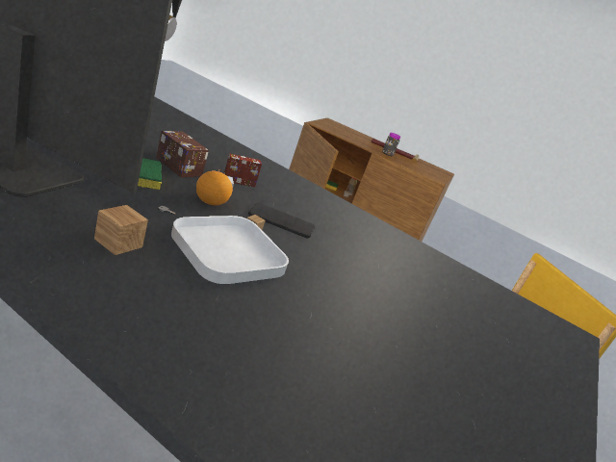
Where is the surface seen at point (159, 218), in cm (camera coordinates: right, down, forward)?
(-31.2, -2.5, 102.8)

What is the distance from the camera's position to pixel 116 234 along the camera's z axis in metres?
0.852

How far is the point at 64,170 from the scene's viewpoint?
1.056 metres

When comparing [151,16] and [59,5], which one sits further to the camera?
[59,5]

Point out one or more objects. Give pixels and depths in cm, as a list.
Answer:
- cube (120, 229): 84.7 cm
- tray (228, 248): 100.7 cm

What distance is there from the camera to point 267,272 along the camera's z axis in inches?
37.40

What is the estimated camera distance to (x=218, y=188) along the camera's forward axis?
1119 millimetres

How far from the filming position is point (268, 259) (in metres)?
1.021

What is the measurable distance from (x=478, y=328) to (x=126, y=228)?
74.7 cm

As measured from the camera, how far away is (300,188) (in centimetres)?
145.1

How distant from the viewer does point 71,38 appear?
0.865 m

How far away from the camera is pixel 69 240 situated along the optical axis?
34.01 inches

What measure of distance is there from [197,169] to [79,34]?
1.530ft

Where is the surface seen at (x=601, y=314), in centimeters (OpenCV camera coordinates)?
(99.9, 28.4, 167.1)

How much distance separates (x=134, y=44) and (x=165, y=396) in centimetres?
56.7

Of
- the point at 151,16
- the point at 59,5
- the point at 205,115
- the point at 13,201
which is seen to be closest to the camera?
the point at 151,16

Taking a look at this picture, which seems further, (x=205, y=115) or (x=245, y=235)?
(x=205, y=115)

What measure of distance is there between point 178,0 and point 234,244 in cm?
98.6
